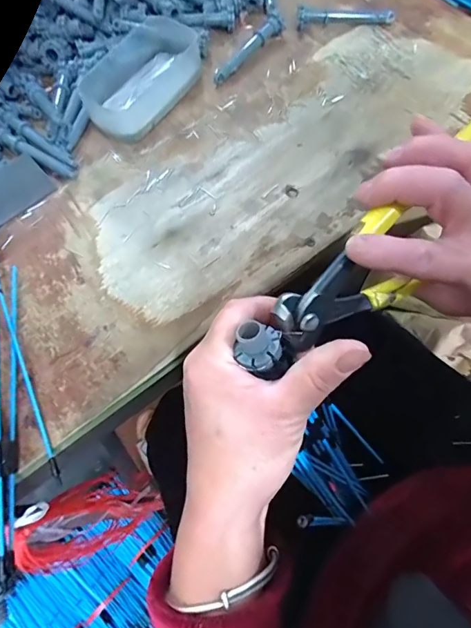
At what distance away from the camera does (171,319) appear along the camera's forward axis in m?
0.312

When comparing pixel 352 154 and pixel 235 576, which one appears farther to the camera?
pixel 352 154

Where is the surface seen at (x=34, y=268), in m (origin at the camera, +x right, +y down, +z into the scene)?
(-0.164, -0.037, 0.338)

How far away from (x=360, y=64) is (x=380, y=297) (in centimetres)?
29.1

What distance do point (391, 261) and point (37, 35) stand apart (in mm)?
434

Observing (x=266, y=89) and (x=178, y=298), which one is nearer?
(x=178, y=298)

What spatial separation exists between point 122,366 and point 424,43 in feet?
1.365

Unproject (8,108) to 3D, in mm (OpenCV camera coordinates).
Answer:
(-214, -194, 389)

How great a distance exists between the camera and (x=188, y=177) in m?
0.364

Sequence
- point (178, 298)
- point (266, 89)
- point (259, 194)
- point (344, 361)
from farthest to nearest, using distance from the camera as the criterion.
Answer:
point (266, 89)
point (259, 194)
point (178, 298)
point (344, 361)

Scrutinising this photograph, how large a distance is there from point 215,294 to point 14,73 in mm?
324

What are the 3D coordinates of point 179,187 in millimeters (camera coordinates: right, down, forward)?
(-48, -110, 361)

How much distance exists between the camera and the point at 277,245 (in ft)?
1.086

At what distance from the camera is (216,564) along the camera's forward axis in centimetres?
19.2

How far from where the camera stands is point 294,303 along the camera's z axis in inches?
8.25

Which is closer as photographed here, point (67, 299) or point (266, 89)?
point (67, 299)

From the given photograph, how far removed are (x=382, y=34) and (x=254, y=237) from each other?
0.270 metres

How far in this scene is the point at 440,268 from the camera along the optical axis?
0.213 m

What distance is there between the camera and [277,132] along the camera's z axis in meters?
0.377

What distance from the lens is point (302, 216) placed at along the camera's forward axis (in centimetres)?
34.1

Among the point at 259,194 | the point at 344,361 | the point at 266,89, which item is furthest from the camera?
the point at 266,89

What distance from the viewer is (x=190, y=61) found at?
1.305 feet

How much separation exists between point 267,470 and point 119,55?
40.1 cm
